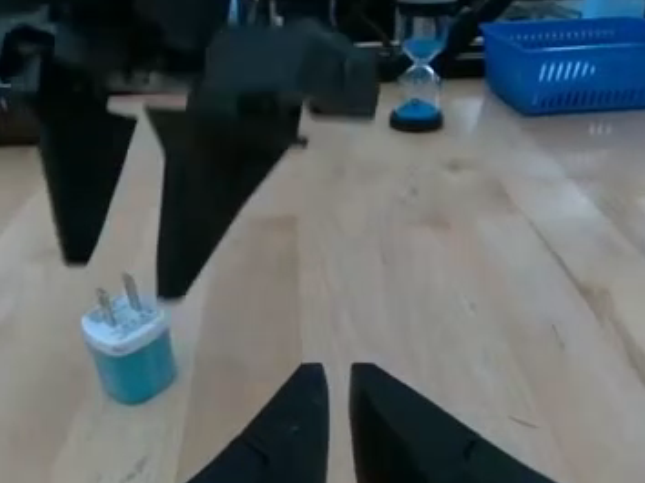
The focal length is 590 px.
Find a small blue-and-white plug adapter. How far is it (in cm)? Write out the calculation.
Location: (124, 325)
Edges: (115, 299), (152, 396)
Size in the image = √((152 - 115)² + (396 - 299)²) = 104 px
Actual size ≈ 4.3 cm
Depth = focal length · actual size / size in the image = 590 · 4.3 / 104 = 24.4 cm
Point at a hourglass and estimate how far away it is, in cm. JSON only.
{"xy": [425, 10], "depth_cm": 44.4}
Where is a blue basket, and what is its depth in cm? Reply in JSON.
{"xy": [591, 64], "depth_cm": 47.4}
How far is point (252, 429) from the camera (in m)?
0.078
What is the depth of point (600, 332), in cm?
26.7
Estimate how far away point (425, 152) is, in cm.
44.9
